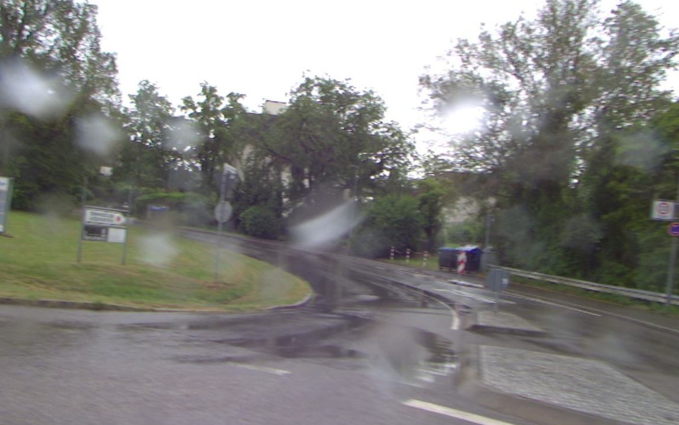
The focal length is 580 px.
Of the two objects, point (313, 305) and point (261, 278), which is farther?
point (261, 278)

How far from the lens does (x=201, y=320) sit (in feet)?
32.9

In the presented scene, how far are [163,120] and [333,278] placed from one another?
47557 millimetres

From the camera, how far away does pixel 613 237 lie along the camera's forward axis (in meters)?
26.5

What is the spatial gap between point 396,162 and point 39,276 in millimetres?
39178

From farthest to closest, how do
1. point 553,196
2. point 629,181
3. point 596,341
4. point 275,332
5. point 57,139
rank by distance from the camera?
point 57,139 > point 553,196 > point 629,181 > point 596,341 > point 275,332

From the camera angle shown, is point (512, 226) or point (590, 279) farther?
point (512, 226)

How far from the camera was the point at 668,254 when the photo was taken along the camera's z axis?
22714 mm

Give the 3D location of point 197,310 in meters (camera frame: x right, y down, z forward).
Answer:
(-2.94, 1.94, 11.62)

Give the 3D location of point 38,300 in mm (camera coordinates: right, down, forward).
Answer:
(-4972, 1384, 9132)

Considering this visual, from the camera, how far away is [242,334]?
8.86m

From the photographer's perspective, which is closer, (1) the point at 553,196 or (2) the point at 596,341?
(2) the point at 596,341

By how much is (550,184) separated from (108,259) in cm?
2271

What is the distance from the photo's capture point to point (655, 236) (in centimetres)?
2284

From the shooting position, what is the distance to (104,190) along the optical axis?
248 feet

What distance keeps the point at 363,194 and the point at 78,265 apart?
46426 mm

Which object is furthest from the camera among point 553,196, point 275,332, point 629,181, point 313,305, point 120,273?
point 553,196

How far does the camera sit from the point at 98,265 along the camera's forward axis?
14.2m

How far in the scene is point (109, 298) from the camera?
1205 centimetres

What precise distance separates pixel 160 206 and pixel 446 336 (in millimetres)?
52875

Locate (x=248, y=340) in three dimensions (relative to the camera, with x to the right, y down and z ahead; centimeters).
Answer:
(-138, 185, 853)

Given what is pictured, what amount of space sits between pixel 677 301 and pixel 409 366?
1659 centimetres

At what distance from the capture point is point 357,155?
51802mm
